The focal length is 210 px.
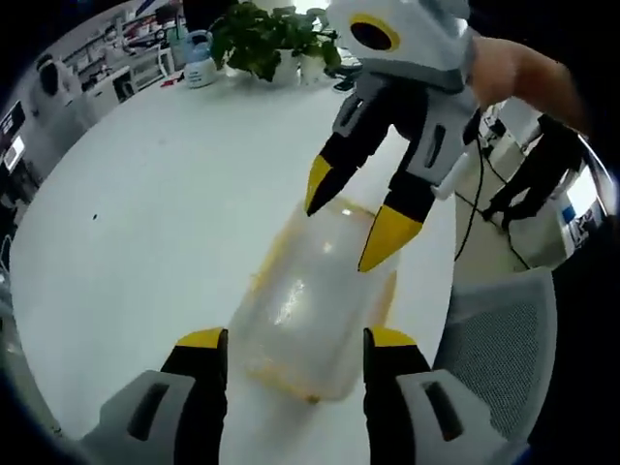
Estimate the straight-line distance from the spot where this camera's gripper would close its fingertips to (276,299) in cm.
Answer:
10.2

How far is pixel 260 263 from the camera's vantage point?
0.237 metres

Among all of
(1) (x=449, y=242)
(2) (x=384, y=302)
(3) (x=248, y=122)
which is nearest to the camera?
(2) (x=384, y=302)

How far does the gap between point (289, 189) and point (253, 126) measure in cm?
19.4

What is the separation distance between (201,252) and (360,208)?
229 millimetres

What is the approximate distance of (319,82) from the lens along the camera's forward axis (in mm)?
546

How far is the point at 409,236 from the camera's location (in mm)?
107

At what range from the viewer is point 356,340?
20.5cm

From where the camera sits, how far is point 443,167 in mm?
84

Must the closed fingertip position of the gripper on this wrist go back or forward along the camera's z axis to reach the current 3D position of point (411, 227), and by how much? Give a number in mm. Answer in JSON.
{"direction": "back", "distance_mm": 20}

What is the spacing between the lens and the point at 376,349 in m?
0.082

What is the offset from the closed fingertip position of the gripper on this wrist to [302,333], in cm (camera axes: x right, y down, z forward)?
(-0.1, 5.6, 8.0)

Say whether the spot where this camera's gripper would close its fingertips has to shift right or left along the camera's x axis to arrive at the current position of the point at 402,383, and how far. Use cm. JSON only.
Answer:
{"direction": "right", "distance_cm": 3.8}

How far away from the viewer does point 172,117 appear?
389mm

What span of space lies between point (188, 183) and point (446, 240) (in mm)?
436

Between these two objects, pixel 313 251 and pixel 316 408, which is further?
pixel 313 251

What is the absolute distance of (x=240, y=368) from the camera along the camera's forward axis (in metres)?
0.177

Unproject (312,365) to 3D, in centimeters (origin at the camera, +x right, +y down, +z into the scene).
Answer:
(0.7, 14.0, 18.8)

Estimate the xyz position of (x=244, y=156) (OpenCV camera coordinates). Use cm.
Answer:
(-10.5, -13.4, 32.2)

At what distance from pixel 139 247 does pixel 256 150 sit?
0.251 metres

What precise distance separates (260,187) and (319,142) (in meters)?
0.158

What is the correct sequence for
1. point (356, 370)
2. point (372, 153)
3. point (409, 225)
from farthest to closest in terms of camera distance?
point (356, 370) > point (372, 153) > point (409, 225)

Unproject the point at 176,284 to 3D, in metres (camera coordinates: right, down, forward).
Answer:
(-0.159, 0.060, 0.211)

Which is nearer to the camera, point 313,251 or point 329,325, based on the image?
point 329,325

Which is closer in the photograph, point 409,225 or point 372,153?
point 409,225

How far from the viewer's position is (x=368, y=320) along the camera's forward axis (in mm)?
218

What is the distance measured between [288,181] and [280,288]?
0.160 m
